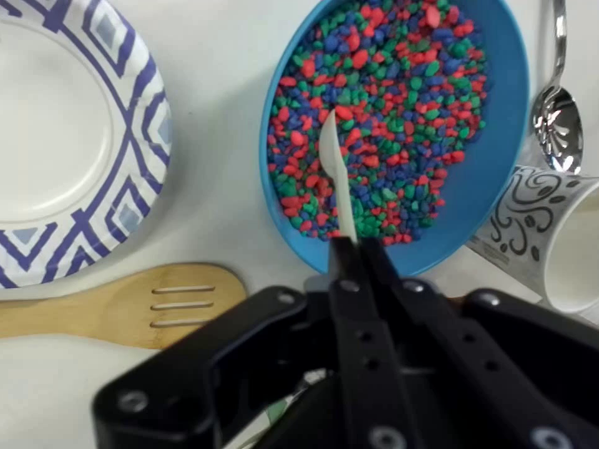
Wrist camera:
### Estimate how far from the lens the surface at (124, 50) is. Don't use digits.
twenty centimetres

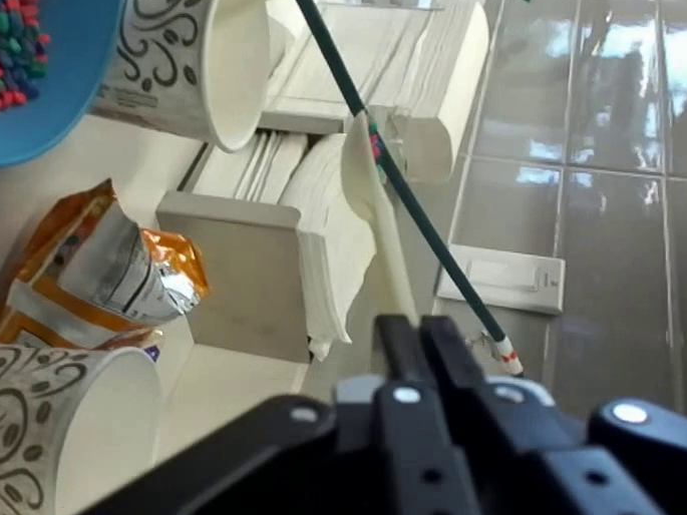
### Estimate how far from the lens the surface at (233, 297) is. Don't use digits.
sixty centimetres

